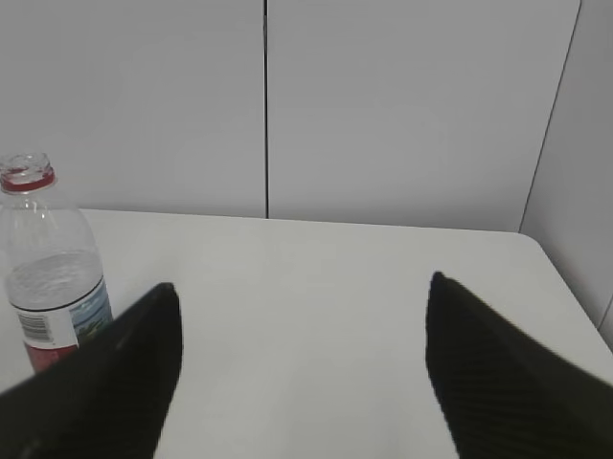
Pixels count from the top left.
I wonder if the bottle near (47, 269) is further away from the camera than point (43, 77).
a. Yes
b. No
b
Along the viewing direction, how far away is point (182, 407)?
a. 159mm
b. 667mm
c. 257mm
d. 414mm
d
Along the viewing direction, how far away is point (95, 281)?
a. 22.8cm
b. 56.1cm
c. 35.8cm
c
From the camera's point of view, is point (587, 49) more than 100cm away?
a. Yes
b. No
b
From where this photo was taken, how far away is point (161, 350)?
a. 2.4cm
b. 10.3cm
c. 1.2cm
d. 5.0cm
b
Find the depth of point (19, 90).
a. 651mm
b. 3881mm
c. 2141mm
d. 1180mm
a
